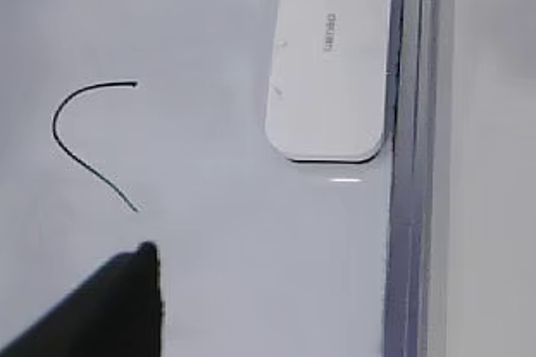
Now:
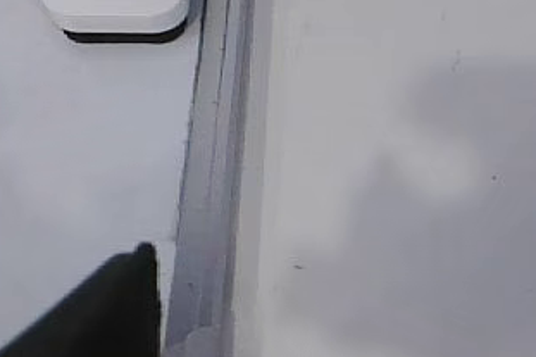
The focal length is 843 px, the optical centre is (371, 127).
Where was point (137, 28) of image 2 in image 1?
[343, 161]
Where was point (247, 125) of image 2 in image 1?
[434, 237]
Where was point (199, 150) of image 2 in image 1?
[396, 268]
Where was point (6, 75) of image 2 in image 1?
[239, 192]
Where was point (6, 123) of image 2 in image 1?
[243, 238]
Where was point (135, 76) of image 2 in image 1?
[341, 196]
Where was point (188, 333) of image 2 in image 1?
out of view
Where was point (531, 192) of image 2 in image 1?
out of view
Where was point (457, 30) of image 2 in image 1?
out of view
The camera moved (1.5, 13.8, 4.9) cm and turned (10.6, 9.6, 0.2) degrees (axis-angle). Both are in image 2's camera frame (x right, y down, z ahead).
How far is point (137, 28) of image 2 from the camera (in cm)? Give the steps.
Same point in image 1: (343, 161)
Lens distortion: small
Corrected for the turn = (343, 161) rotated by (-10.6, -9.6, -0.2) degrees = (197, 323)
Shift in y = 323 - 28 = 295 px
Pixels from centre = 323 - 127 = 196 px
Depth = (focal length · move down - pixels from centre · move ahead) / shift = (843 · 13.8 - 196 · 4.9) / 295 = (11633.4 - 960.4) / 295 = 10673 / 295 = 36.2 cm
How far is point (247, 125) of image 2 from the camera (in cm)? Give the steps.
Same point in image 1: (434, 237)
Lens distortion: small
Corrected for the turn = (434, 237) rotated by (-10.6, -9.6, -0.2) degrees = (292, 402)
Shift in y = 402 - 125 = 277 px
Pixels from centre = 402 - 127 = 275 px
Depth = (focal length · move down - pixels from centre · move ahead) / shift = (843 · 13.8 - 275 · 4.9) / 277 = (11633.4 - 1347.5) / 277 = 10285.9 / 277 = 37.1 cm
